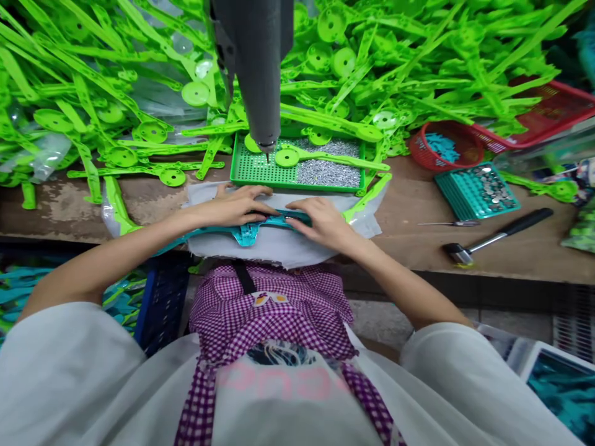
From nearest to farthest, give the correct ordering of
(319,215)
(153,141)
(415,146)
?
(319,215) → (153,141) → (415,146)

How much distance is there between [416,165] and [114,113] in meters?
0.590

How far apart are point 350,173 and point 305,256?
0.720 ft

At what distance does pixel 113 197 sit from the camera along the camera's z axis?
30.1 cm

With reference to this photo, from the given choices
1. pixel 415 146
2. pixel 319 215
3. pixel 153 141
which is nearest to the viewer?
pixel 319 215

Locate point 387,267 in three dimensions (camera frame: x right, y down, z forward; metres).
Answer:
(0.130, 0.088, 0.319)

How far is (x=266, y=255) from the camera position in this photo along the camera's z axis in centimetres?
36.0

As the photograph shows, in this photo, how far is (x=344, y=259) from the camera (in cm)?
39.0

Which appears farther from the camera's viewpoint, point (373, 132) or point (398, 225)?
point (398, 225)

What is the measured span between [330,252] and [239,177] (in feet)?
0.830

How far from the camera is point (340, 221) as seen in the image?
314 mm

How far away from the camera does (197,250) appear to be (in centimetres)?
33.6

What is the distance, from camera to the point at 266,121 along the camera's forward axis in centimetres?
19.1

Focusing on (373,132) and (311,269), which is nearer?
(373,132)

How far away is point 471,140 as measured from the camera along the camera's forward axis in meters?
0.472

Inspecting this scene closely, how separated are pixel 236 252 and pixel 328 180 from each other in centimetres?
24.7

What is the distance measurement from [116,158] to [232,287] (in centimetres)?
38.6

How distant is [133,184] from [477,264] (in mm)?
717

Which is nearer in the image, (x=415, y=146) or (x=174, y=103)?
(x=174, y=103)

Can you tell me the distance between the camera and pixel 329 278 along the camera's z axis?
48.1 cm

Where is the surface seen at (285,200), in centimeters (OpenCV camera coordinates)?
(-2.4, -5.6, 37.7)

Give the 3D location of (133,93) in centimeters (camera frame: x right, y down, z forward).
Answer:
(-28.5, -30.2, 30.0)

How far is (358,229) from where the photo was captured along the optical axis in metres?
0.411
